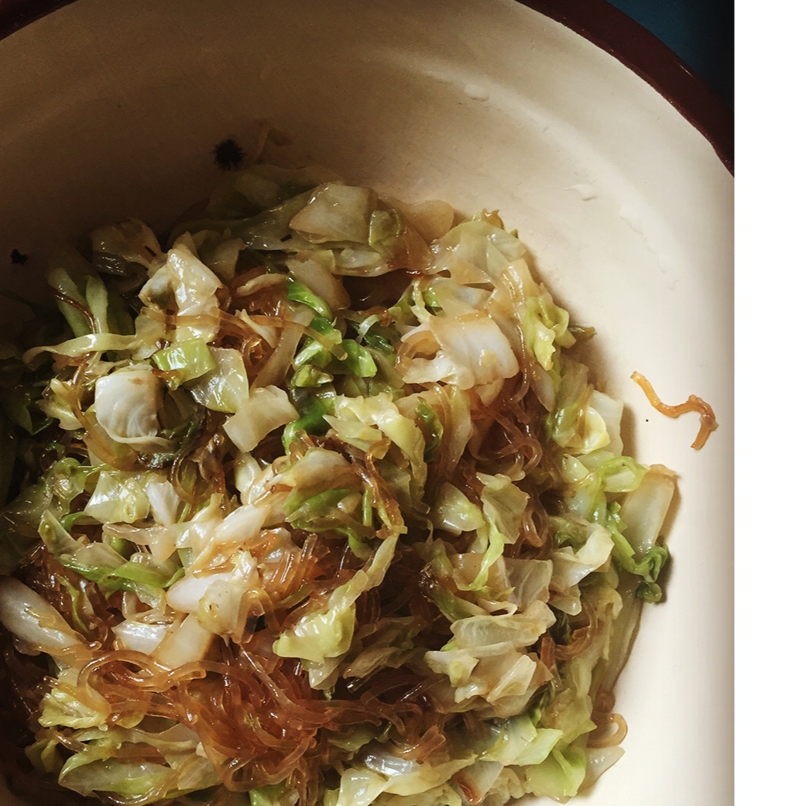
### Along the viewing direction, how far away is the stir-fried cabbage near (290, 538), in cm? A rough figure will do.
33

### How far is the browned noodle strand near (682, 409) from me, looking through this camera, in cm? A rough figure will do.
34

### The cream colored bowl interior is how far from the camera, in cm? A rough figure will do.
36

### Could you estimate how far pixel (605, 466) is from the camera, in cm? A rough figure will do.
35

